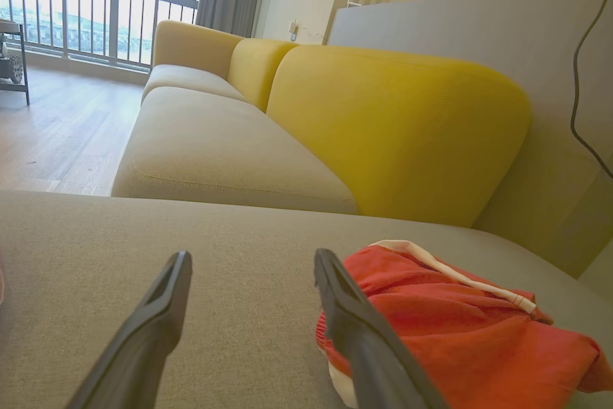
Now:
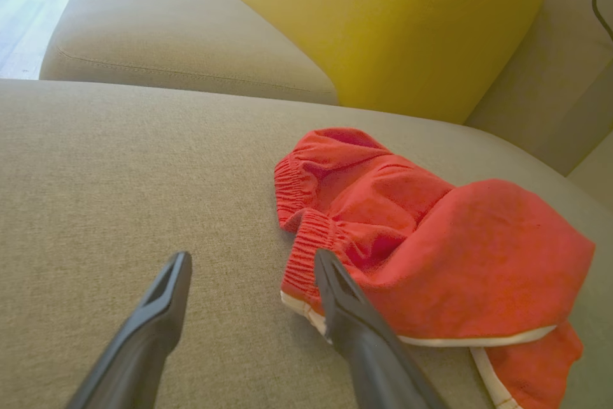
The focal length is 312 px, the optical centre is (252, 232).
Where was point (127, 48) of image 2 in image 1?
[186, 169]
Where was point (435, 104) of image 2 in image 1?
[443, 210]
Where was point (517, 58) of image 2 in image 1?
[514, 172]
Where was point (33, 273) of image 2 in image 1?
hidden
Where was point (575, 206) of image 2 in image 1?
[575, 308]
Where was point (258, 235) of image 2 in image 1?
[294, 332]
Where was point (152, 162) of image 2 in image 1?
[215, 271]
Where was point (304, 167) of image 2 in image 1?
hidden
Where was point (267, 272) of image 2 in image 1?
[301, 362]
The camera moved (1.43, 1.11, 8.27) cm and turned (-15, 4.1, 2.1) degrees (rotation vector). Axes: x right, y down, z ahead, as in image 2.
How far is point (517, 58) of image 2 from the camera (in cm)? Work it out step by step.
In image 1: (514, 172)
Lens distortion: too large to triangulate
Depth by eye ≈ 63.7 cm
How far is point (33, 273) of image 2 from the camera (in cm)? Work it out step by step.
In image 1: hidden, so can't triangulate
Depth by eye ≈ 14.9 cm
